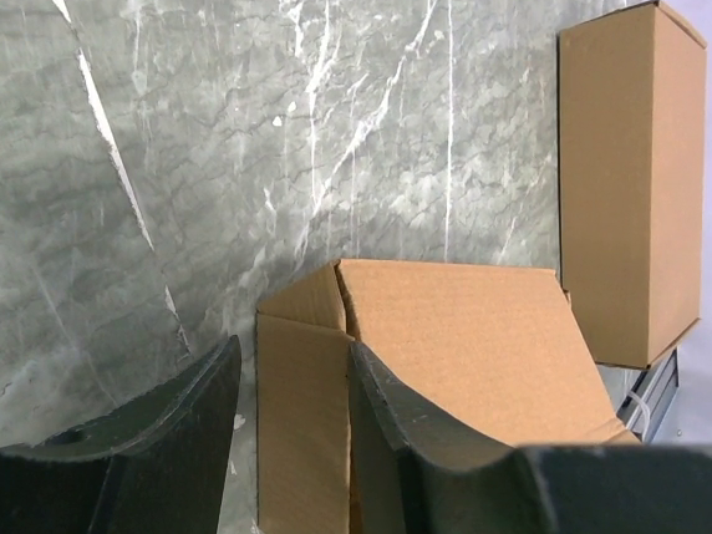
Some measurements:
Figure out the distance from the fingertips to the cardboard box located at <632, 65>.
345 millimeters
